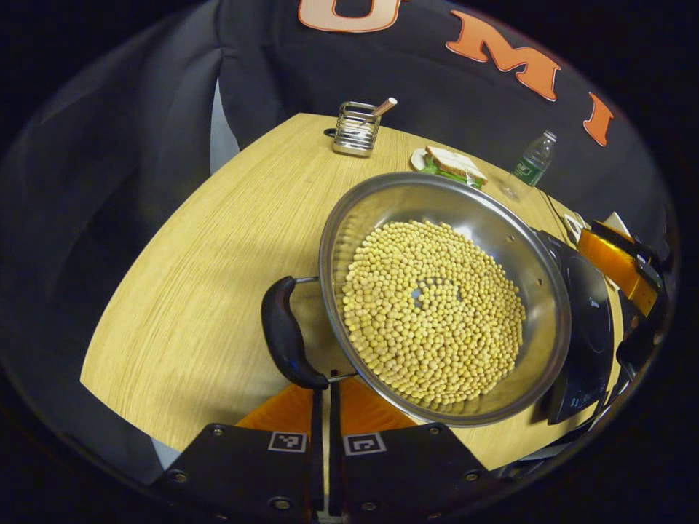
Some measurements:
Estimate depth: the spot at [180, 399].
[A] 11.5cm
[B] 25.1cm

A

Of the two, the pot at [445, 298] and the spot at [391, 149], which one is farther back?
[A] the spot at [391, 149]
[B] the pot at [445, 298]

A

Distance, the spot at [421, 363] to the pot at [445, 298]?
[A] 7.9cm
[B] 5.5cm

A

Pick the nearer of the spot at [235, 381] and the sandwich at [452, 166].
[A] the sandwich at [452, 166]
[B] the spot at [235, 381]

B

Let me know the depth of the spot at [421, 363].
[A] 16.8cm
[B] 8.8cm
[C] 32.3cm
[D] 4.6cm

A

Can you tell if the spot at [440, 128] is more than 20cm away from the camera?
[A] Yes
[B] No

A

